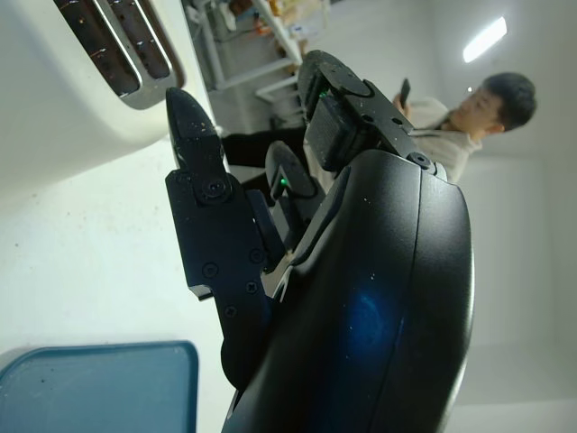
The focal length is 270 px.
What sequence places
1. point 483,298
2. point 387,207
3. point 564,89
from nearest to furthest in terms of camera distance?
point 387,207
point 564,89
point 483,298

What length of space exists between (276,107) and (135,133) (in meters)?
3.13

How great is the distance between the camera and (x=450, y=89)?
2.61 metres

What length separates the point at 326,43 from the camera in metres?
2.82

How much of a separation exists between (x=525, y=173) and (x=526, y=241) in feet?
1.99

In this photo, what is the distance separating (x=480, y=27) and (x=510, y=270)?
226.3 centimetres

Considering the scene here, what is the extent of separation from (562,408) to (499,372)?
689 millimetres

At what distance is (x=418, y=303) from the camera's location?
5.8 centimetres

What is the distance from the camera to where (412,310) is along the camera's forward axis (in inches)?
2.24

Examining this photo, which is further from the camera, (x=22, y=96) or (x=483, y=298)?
(x=483, y=298)

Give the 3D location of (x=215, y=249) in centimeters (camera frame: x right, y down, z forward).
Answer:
(-1.8, 1.1, 7.6)

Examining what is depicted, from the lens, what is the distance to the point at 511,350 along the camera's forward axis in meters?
2.52

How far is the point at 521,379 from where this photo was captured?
2.50 metres

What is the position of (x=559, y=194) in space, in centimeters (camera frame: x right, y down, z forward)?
(240.8, -14.9, 226.4)

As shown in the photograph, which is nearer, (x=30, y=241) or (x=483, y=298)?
(x=30, y=241)

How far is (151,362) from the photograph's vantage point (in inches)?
12.03

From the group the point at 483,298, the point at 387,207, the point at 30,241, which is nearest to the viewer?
the point at 387,207

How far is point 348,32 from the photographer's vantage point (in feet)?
9.10

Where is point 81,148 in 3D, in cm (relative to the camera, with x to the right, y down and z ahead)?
(-10.5, -3.4, 14.3)

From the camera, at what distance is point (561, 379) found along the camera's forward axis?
2412mm

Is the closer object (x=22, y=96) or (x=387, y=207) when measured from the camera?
(x=387, y=207)

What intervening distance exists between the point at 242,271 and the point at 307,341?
2.6 centimetres

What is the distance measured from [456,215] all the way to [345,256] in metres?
0.03
